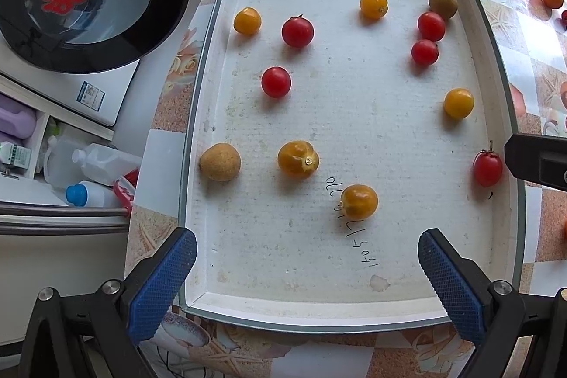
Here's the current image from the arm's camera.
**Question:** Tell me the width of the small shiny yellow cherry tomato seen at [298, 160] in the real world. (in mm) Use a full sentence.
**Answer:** Width-wise, the small shiny yellow cherry tomato seen at [298, 160] comes in at 24 mm.

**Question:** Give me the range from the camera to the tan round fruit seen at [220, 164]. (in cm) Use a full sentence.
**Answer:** The camera is separated from the tan round fruit seen at [220, 164] by 15.5 cm.

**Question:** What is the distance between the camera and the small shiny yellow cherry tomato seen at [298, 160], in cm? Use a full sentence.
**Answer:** From the lens, the small shiny yellow cherry tomato seen at [298, 160] is about 15.2 cm away.

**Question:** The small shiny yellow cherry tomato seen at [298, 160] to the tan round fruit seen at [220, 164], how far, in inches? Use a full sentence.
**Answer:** The real-world distance between the small shiny yellow cherry tomato seen at [298, 160] and the tan round fruit seen at [220, 164] is approximately 1.8 in.

